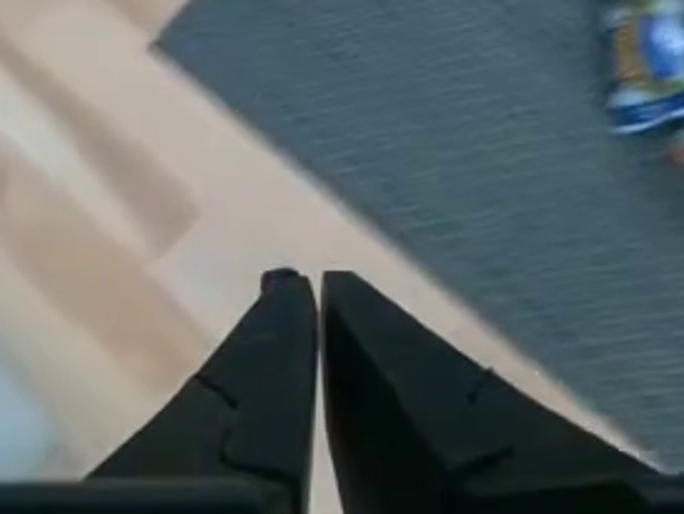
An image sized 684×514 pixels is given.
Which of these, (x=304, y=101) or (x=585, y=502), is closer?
(x=585, y=502)

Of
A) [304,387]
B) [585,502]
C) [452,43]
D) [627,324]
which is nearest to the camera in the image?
[585,502]

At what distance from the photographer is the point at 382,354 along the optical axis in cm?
8.1

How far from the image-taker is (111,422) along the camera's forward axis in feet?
1.287

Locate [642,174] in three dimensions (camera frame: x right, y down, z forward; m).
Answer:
(0.135, -0.038, 0.384)

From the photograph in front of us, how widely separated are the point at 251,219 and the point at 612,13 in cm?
19.7

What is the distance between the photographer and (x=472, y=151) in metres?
0.394

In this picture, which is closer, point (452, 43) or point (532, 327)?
point (532, 327)

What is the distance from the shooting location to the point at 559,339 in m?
0.376

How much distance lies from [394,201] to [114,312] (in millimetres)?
148

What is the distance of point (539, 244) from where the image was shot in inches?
15.12

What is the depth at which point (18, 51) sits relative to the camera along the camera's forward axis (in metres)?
0.431

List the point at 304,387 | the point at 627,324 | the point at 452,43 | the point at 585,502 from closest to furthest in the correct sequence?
the point at 585,502 → the point at 304,387 → the point at 627,324 → the point at 452,43

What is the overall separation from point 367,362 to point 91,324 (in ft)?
1.138

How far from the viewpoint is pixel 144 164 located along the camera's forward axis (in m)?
0.412

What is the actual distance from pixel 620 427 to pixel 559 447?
0.324m

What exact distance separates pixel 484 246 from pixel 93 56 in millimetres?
228

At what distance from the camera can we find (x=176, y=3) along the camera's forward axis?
0.425 m

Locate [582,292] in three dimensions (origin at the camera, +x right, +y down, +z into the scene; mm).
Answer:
(105, 15, 379)

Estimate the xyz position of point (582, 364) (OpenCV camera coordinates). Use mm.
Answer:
(103, 46, 374)

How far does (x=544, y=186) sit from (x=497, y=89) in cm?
5.3

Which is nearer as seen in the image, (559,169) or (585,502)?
(585,502)

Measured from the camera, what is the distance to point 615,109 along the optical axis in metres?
0.389
